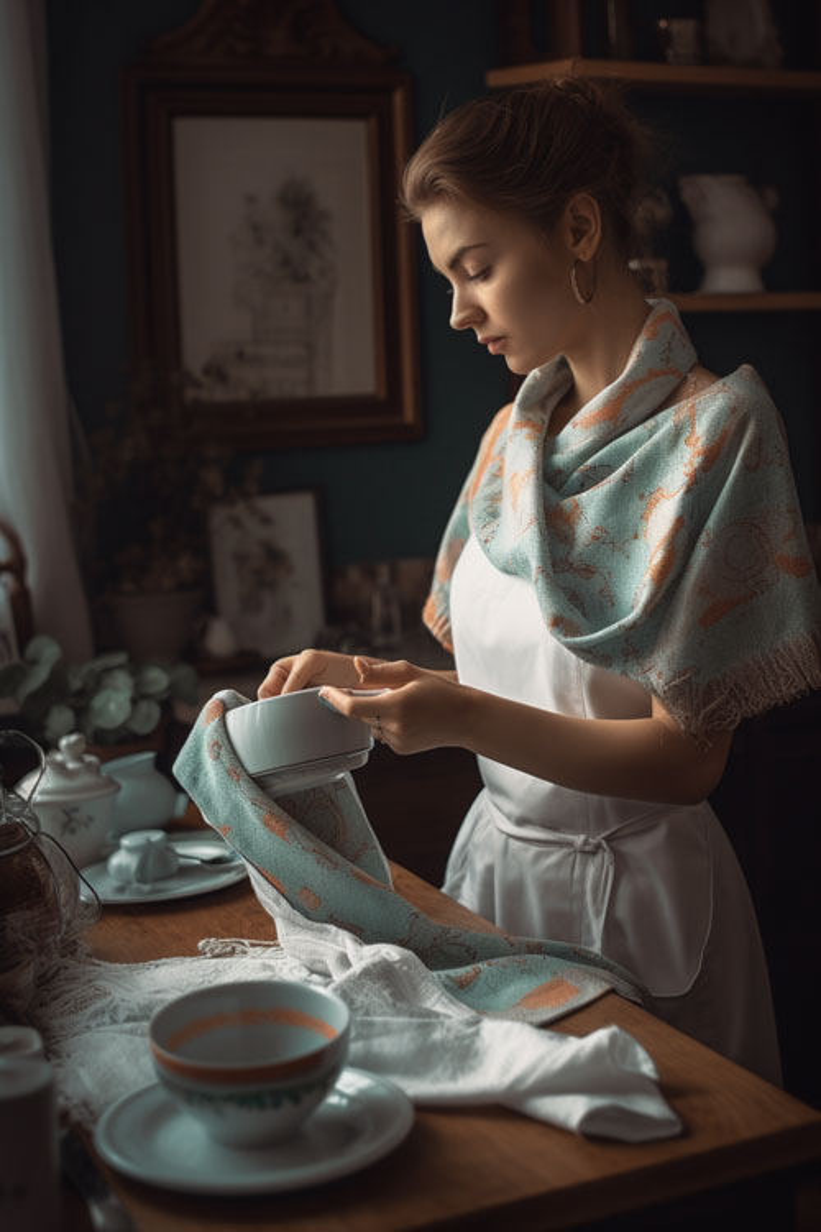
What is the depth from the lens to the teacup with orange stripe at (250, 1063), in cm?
87.3
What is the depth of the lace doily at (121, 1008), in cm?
111.9
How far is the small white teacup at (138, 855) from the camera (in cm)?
146.9
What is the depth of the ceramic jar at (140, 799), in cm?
165.6
